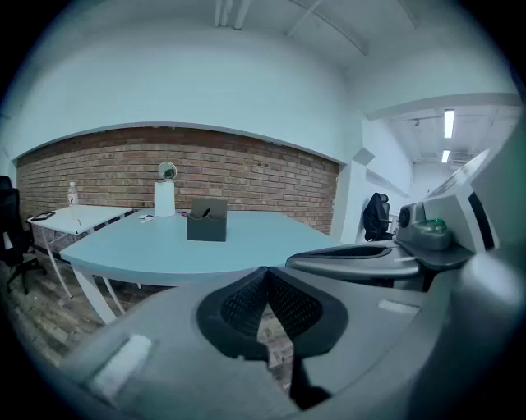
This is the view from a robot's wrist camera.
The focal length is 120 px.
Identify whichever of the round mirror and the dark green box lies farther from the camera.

The round mirror.

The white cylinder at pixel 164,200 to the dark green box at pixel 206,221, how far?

Around 45.1 cm.

